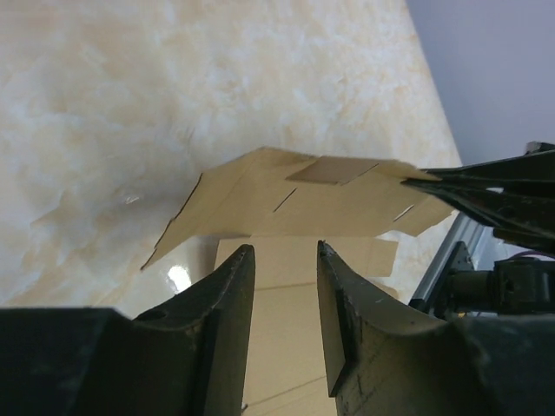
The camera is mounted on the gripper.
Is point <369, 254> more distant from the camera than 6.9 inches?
yes
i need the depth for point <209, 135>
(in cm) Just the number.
28.3
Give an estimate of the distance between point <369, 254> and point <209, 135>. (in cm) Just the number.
21.9
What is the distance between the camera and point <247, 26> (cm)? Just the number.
32.9
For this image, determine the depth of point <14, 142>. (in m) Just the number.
0.194
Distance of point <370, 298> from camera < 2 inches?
no
